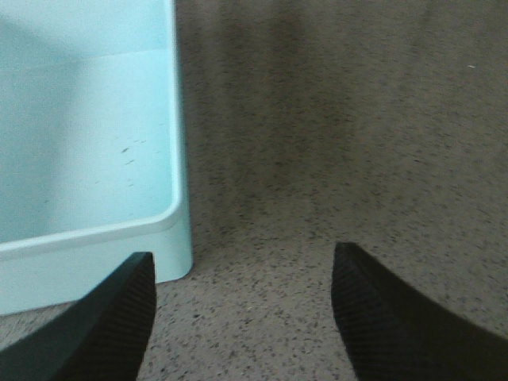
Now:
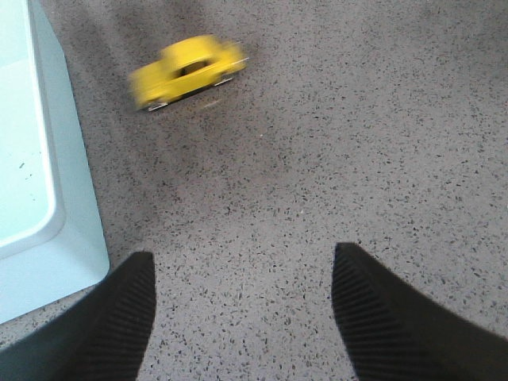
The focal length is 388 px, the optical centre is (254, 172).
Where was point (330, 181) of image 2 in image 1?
[423, 228]
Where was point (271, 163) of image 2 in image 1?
[363, 198]
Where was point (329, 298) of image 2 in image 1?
hidden
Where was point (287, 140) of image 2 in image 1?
[383, 178]
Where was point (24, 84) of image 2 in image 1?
[138, 75]
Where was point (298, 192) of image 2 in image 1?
[388, 232]
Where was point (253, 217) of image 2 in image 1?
hidden
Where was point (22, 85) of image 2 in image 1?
[137, 75]
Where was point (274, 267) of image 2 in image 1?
hidden
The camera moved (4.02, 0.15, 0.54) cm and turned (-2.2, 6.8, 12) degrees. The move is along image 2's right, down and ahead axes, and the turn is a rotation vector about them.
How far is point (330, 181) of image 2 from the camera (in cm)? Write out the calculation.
In image 1: (423, 228)
Lens distortion: small
Without the rotation = (423, 228) rotated by (2.2, -6.8, -12) degrees = (376, 181)
Shift in x = 376 - 330 = 46 px
Pixels from centre = 376 - 254 = 122 px
Depth = (focal length · move right - pixels from centre · move ahead) / shift = (388 · 4.02 - 122 · 0.54) / 46 = (1559.76 - 65.88) / 46 = 1493.88 / 46 = 32.5 cm
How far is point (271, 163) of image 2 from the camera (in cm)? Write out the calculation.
In image 1: (363, 198)
Lens distortion: small
Without the rotation = (363, 198) rotated by (2.2, -6.8, -12) degrees = (316, 165)
Shift in x = 316 - 271 = 45 px
Pixels from centre = 316 - 254 = 62 px
Depth = (focal length · move right - pixels from centre · move ahead) / shift = (388 · 4.02 - 62 · 0.54) / 45 = (1559.76 - 33.48) / 45 = 1526.28 / 45 = 33.9 cm
